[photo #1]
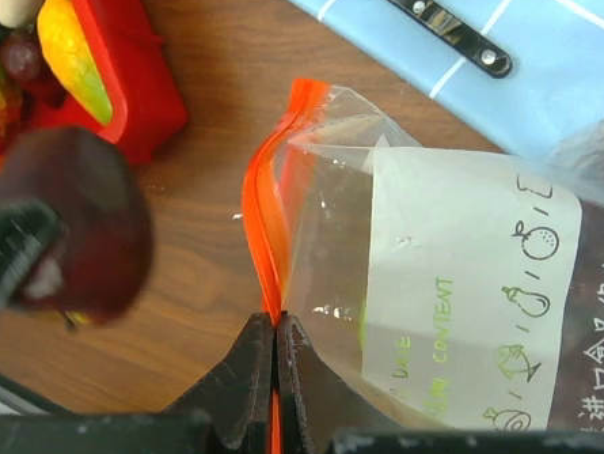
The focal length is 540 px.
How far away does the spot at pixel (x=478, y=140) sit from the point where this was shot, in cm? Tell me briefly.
Roughly 29.3cm from the viewpoint.
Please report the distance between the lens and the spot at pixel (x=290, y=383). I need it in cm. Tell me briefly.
Around 9.4cm.
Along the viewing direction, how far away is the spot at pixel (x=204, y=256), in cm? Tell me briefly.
39.8cm from the camera.
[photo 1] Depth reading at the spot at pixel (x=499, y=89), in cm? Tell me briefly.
About 28.1cm.
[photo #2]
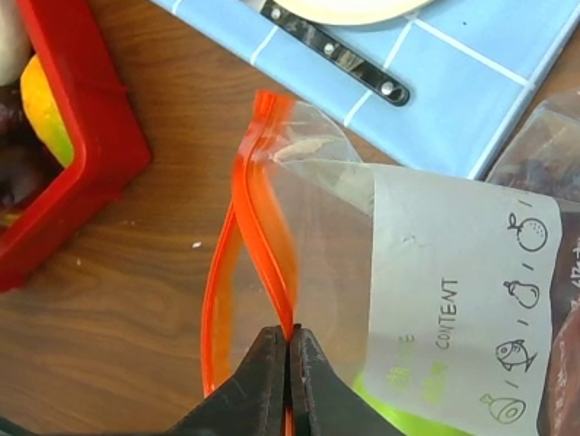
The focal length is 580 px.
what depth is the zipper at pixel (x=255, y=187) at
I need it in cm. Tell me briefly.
14.7cm, roughly.
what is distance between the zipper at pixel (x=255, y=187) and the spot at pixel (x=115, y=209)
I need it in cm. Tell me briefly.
Roughly 37.0cm.
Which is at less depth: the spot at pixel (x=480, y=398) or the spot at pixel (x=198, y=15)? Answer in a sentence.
I'd say the spot at pixel (x=480, y=398).
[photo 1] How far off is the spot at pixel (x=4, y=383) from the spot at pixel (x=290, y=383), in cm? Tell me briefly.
About 59.2cm, straight-line.
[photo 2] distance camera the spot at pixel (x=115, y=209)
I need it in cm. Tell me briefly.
Close to 49.0cm.
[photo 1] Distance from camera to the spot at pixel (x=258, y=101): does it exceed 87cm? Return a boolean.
False
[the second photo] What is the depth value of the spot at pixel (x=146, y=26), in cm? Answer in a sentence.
It's 45.8cm away.
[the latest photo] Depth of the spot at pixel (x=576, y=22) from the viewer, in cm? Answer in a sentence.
The depth is 28.0cm.
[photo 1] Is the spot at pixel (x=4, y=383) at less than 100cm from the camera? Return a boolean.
True
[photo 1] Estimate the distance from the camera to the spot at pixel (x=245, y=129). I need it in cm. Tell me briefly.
Roughly 36.7cm from the viewpoint.
